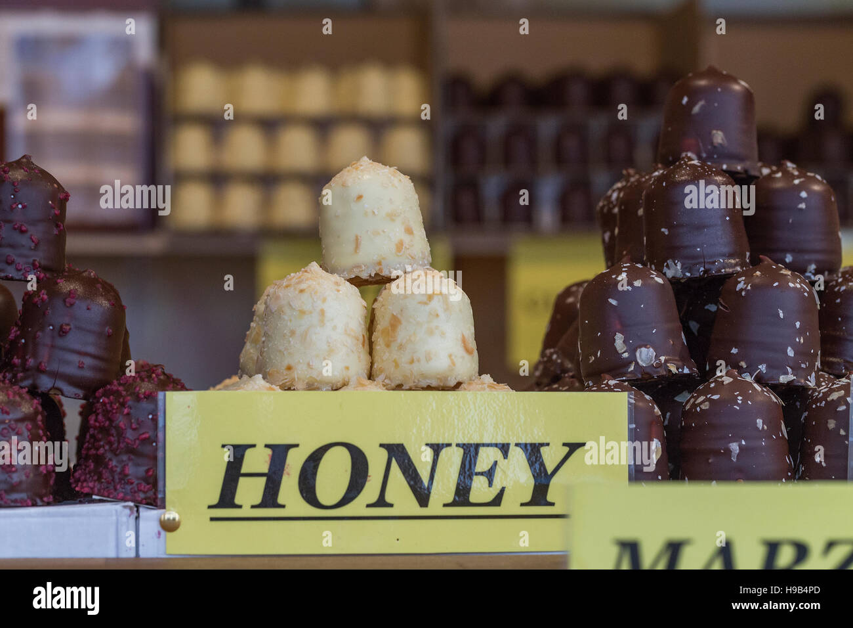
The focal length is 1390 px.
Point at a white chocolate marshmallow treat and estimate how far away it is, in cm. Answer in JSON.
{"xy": [309, 333], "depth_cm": 74.3}
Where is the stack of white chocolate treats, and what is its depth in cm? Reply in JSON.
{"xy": [336, 309], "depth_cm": 75.0}
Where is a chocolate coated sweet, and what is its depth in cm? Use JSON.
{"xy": [123, 437], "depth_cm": 68.8}
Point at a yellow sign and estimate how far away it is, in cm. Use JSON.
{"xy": [380, 470], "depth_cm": 64.4}
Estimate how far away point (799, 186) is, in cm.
78.2
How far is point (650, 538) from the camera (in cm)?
59.5
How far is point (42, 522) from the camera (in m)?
0.640
